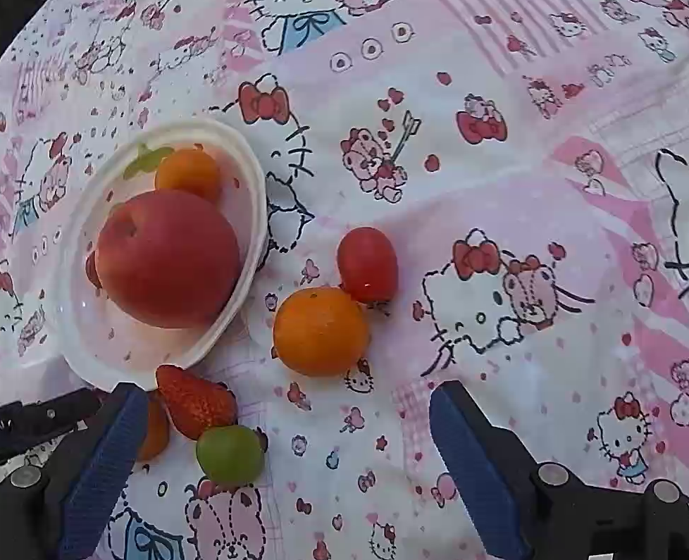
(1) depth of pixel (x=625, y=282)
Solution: 0.154 m
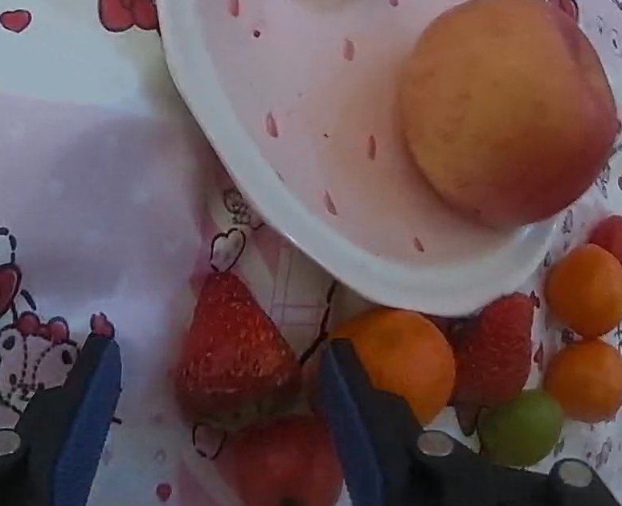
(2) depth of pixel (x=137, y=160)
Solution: 0.115 m
